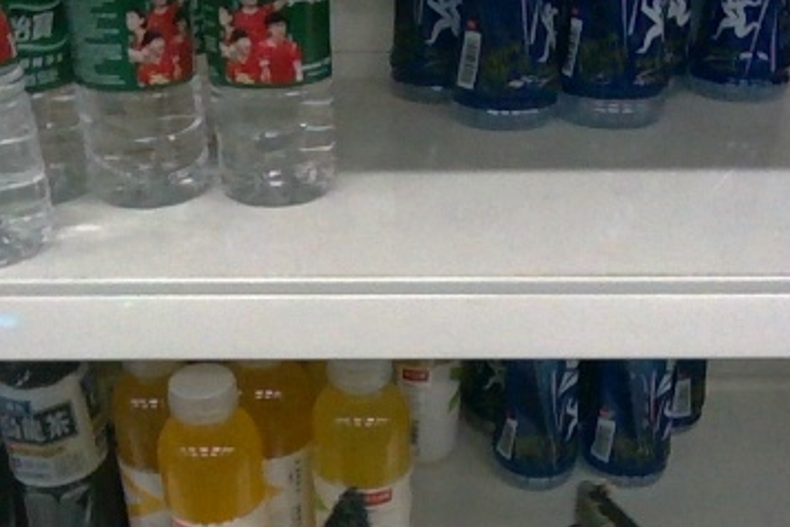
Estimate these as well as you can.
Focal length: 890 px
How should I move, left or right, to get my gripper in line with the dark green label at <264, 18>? Left.
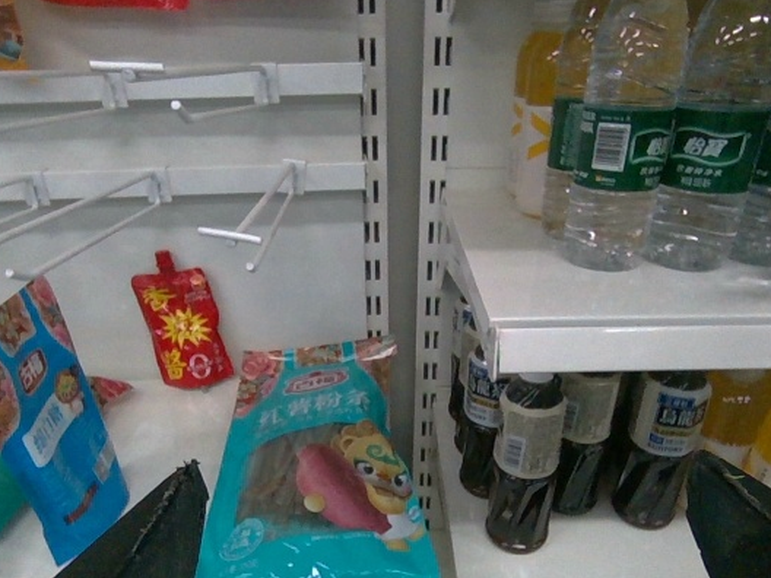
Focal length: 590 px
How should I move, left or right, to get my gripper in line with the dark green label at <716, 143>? Right.
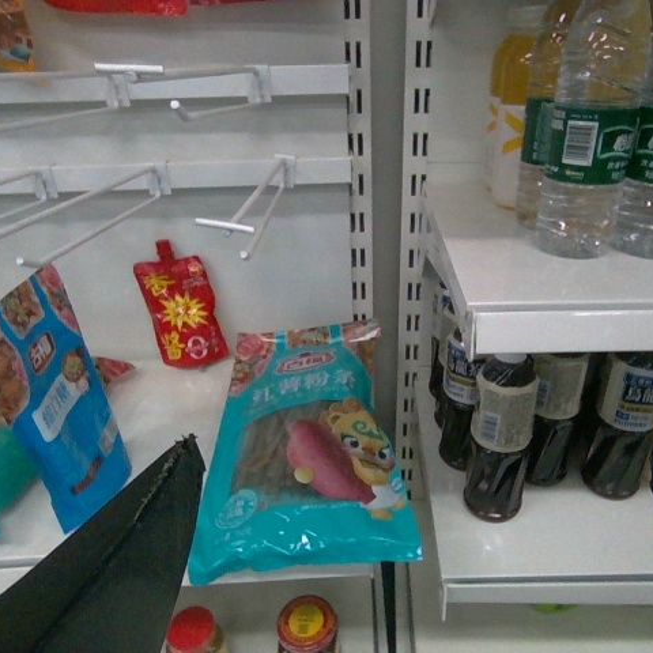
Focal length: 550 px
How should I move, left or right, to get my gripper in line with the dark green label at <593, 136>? Right.
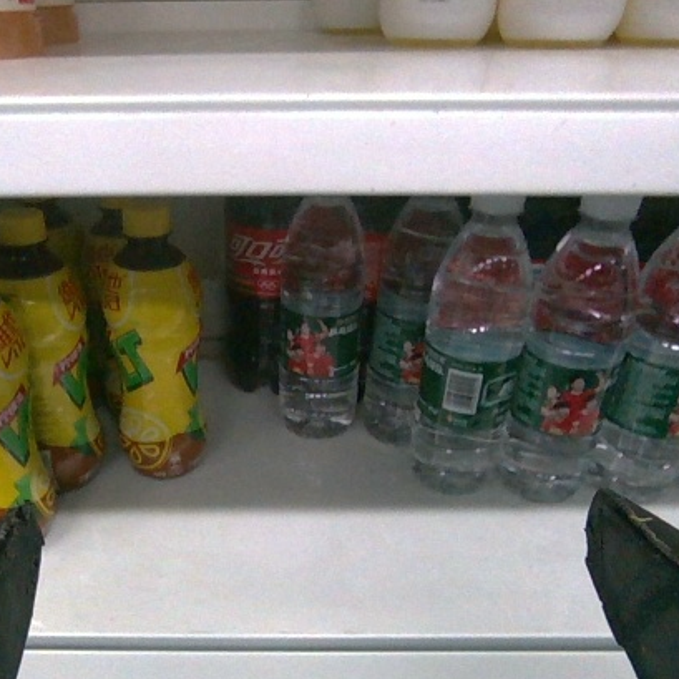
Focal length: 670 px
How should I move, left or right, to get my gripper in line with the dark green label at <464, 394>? Right.
